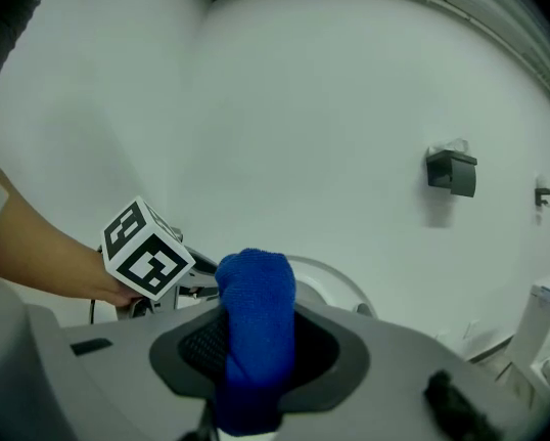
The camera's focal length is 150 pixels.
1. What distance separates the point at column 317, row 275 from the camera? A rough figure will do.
24 cm
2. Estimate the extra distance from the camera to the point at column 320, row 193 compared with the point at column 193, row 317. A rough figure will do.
43 cm
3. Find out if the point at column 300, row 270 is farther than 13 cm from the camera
Yes
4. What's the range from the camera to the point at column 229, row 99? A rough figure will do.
54 cm
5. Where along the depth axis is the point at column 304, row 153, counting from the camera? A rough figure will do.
50 cm
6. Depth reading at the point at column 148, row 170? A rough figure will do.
50 cm
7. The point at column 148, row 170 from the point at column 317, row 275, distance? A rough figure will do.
71 cm
